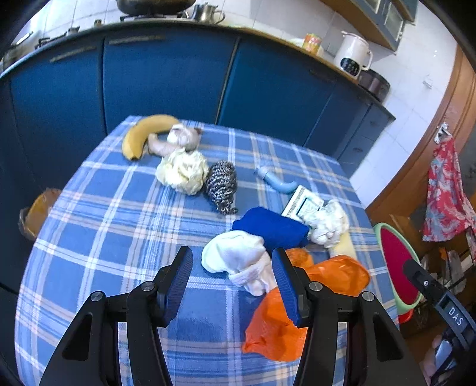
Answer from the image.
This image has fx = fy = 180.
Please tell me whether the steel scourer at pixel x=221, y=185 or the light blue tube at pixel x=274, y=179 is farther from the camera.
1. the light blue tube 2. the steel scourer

1

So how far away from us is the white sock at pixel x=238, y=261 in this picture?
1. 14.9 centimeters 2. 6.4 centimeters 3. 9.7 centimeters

1

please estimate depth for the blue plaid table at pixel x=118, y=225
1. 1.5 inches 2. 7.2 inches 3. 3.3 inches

2

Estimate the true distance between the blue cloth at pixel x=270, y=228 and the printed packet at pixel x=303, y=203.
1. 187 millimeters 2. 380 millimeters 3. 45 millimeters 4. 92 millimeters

4

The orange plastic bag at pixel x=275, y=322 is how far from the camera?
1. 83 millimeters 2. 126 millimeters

2

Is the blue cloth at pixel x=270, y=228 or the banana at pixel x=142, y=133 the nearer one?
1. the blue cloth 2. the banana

1

